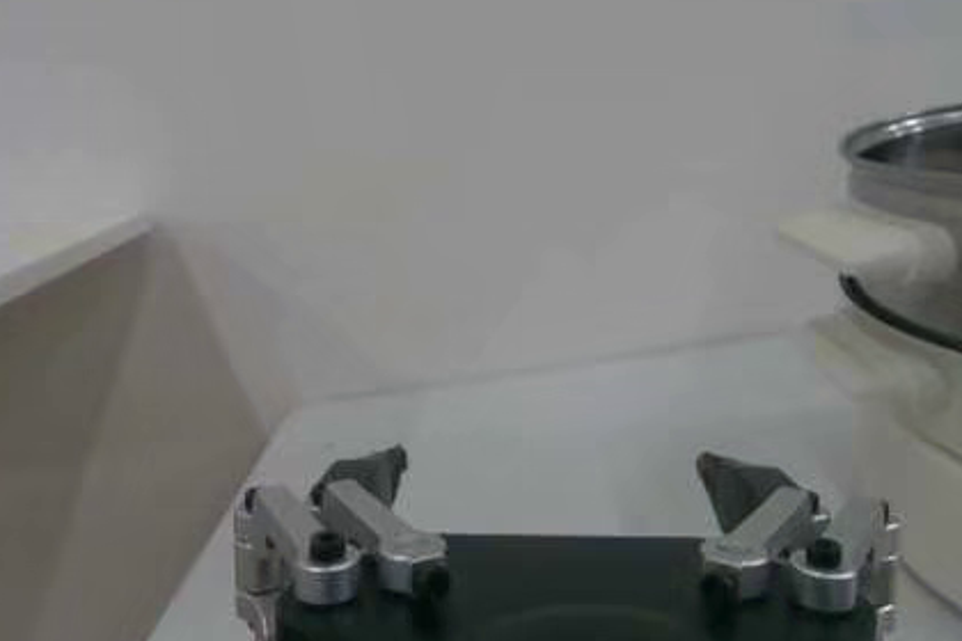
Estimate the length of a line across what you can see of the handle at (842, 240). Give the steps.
Real size ≈ 8.5 cm
Opposite edges: (779, 227), (953, 265)
Size in pixels = √((953 − 779)² + (265 − 227)²) = 178 px
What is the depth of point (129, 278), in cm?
67.9
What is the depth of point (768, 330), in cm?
70.2
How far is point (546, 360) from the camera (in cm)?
70.8
